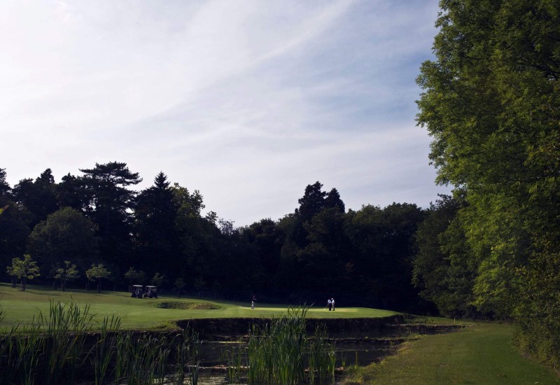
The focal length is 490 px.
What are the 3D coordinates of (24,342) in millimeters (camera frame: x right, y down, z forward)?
(-6552, 3856, 12609)

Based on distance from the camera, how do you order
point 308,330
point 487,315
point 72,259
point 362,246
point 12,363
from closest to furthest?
1. point 12,363
2. point 308,330
3. point 487,315
4. point 72,259
5. point 362,246

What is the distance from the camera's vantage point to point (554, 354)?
50.4 feet

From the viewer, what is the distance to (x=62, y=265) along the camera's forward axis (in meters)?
62.2

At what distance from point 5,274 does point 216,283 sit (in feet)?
95.3

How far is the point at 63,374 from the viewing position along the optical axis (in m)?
14.0

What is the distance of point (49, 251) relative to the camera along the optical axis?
63625 millimetres

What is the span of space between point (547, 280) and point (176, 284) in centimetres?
5578

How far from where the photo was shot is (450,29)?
70.6 ft

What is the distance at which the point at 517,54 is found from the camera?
17.7 metres

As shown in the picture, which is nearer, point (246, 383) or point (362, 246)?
point (246, 383)

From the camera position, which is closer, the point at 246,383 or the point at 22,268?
the point at 246,383

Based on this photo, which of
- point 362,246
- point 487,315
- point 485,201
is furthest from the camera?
point 362,246

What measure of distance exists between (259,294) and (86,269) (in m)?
25.6

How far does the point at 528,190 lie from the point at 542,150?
8.02 ft

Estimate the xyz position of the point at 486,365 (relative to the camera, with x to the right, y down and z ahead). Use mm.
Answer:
(7319, 6130, 17375)

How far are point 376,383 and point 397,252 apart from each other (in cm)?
6255

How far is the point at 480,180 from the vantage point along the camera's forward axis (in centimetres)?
1739

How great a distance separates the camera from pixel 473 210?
23.8 metres

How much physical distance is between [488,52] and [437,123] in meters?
3.66

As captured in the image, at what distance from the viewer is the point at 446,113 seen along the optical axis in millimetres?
19688

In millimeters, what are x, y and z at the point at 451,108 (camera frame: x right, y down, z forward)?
(6819, -3347, 19484)

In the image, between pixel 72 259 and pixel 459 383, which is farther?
pixel 72 259
